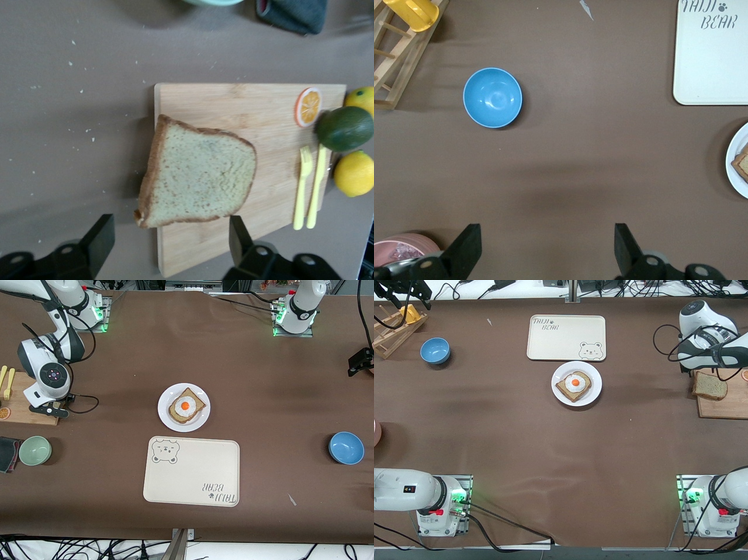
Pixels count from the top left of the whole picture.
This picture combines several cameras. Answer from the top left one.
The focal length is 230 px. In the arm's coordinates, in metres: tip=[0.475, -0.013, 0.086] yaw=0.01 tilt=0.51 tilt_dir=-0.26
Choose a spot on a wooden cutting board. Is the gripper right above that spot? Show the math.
Wooden cutting board: pixel (274, 116)
Going straight down, the gripper lands at: (143, 187)
Error right in the picture ≈ 0.189 m
Error up in the picture ≈ 0.054 m
Picture right, in the arm's axes = (cos(yaw), sin(yaw)) = (cos(0.01), sin(0.01)) = (1.000, 0.010)
Picture up, in the arm's axes = (-sin(yaw), cos(yaw)) = (-0.010, 1.000)
Move = error right × picture right + error up × picture up = 0.189 × (1.000, 0.010) + 0.054 × (-0.010, 1.000) = (0.188, 0.056) m
New position = tip + move = (0.475, -0.013) + (0.188, 0.056) = (0.663, 0.043) m
Distance to move = √(0.188² + 0.056²) = 0.196 m
Lined up (within 0.02 m)? 0.196 ≥ 0.02, so no
